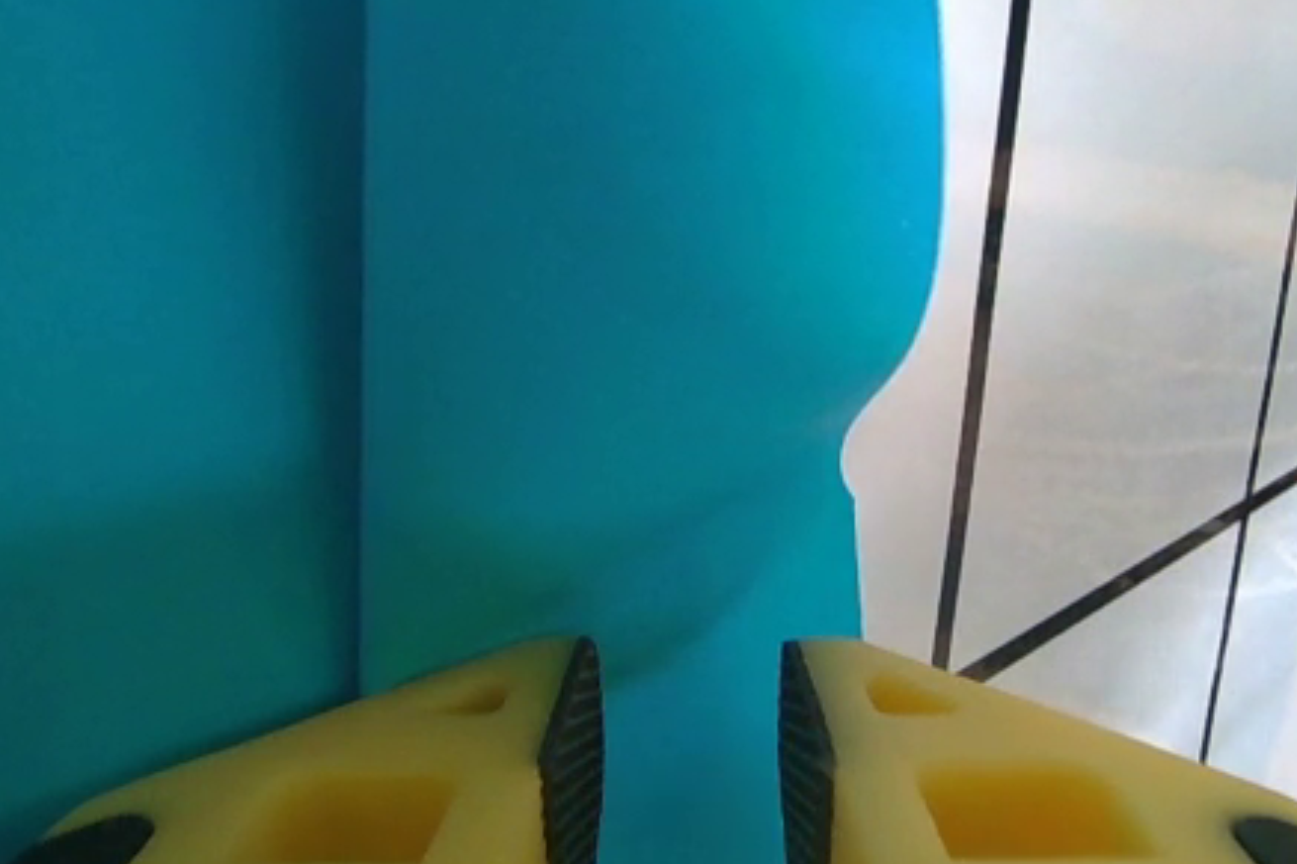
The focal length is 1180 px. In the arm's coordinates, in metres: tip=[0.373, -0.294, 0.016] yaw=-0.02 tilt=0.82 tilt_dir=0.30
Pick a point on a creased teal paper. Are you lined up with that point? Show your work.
Creased teal paper: at (618, 138)
Spot straight below the gripper: (646, 666)
Error right in the image ≈ -0.003 m
Error up in the image ≈ 0.044 m
Image right, in the arm's axes = (cos(yaw), sin(yaw)) = (cos(-0.02), sin(-0.02)) = (1.000, -0.020)
Image up, in the arm's axes = (-sin(yaw), cos(yaw)) = (0.020, 1.000)
Move = error right · image right + error up · image up = -0.003 · (1.000, -0.020) + 0.044 · (0.020, 1.000) = (-0.002, 0.044) m
Target = tip + move = (0.373, -0.294) + (-0.002, 0.044) = (0.371, -0.250) m
Distance to move = √((-0.002)² + 0.044²) = 0.044 m
Lined up (within 0.02 m)? 0.044 ≥ 0.02, so no
